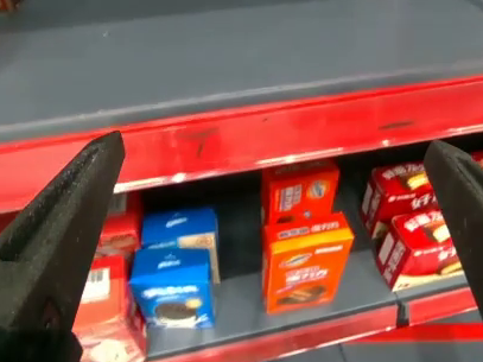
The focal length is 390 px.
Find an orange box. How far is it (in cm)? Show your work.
Location: (307, 245)
Edges: (263, 270), (348, 254)
Size in pixels = √((348 - 263)² + (270 - 254)²) = 86 px
Physical size ≈ 10.6 cm
Distance = focal length · physical size / size in pixels = 390 · 10.6 / 86 = 48.1 cm
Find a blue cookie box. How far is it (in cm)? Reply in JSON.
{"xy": [170, 279], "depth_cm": 46.3}
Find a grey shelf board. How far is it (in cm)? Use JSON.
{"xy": [152, 36], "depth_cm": 29.9}
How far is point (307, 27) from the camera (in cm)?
30.2
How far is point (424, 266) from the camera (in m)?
0.543
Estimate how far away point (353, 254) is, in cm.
62.6
